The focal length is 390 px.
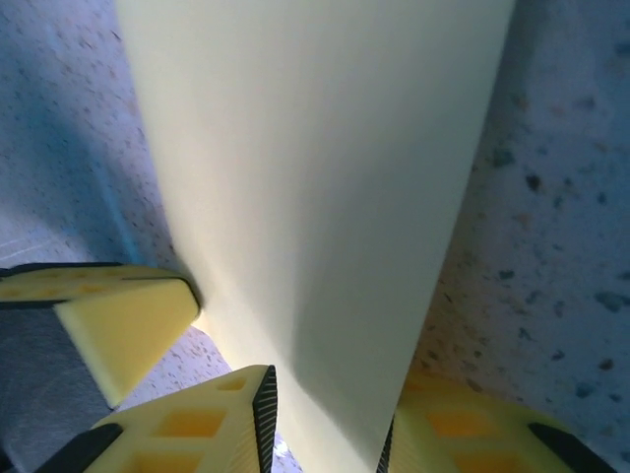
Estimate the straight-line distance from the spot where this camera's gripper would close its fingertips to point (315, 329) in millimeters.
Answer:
13

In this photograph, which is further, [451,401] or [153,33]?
[153,33]

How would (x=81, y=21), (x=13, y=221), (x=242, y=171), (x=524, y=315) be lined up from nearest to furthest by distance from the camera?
(x=524, y=315), (x=242, y=171), (x=81, y=21), (x=13, y=221)

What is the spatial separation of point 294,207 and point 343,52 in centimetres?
3.3

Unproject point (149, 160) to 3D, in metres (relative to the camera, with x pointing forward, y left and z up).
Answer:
(0.122, 0.053, 0.025)

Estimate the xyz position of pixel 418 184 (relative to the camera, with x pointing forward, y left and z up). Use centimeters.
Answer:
(6.5, -1.7, 0.9)

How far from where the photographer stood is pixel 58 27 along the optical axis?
0.404ft

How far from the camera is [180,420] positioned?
69mm

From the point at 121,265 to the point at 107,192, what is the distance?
0.097 feet

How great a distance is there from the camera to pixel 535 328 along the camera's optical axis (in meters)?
0.066

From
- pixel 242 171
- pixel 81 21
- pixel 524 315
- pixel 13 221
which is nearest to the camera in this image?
pixel 524 315

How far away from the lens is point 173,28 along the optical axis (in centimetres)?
8.9

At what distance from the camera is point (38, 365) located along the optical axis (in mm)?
107

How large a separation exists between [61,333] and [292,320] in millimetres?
65

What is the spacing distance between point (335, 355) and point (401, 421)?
32 millimetres

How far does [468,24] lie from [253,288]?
0.267 feet

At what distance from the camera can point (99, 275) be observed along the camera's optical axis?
13.7 centimetres

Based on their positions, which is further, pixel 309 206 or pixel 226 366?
pixel 226 366

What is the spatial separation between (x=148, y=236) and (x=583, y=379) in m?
0.137

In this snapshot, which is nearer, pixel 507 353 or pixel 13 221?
pixel 507 353

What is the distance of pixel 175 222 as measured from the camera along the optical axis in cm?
12.6

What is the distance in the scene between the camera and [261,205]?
0.305 feet

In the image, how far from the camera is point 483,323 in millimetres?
71

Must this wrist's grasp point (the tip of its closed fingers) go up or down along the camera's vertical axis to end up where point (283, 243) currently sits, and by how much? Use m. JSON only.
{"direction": "up", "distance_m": 0.034}

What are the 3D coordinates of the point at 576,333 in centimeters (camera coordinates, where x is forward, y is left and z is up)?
(6.2, -4.2, -1.5)

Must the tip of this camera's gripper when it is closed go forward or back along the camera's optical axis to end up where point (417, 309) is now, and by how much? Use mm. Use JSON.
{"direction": "back", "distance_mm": 18}

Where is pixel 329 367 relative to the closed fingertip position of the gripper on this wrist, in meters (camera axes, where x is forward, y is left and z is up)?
(0.005, -0.002, 0.003)
